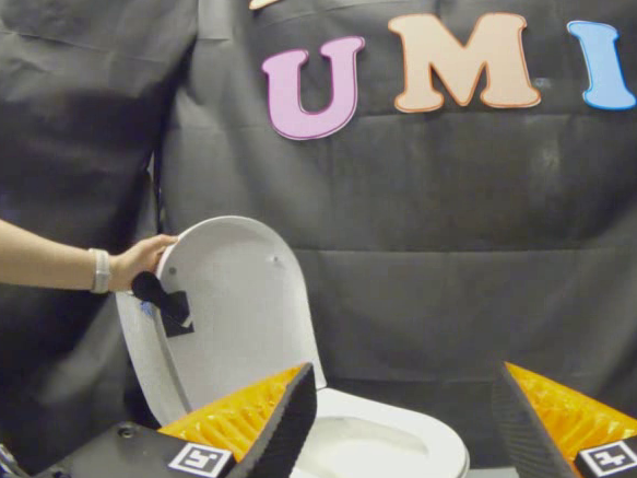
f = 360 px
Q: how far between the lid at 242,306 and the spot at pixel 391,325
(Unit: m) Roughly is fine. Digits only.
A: 0.37
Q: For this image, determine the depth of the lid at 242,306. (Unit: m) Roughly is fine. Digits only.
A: 0.64
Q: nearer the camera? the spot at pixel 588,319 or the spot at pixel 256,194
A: spot at pixel 588,319
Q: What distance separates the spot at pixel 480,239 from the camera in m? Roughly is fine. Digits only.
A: 0.72
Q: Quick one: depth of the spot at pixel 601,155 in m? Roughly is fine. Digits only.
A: 0.59
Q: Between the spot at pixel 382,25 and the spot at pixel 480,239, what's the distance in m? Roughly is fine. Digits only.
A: 0.64
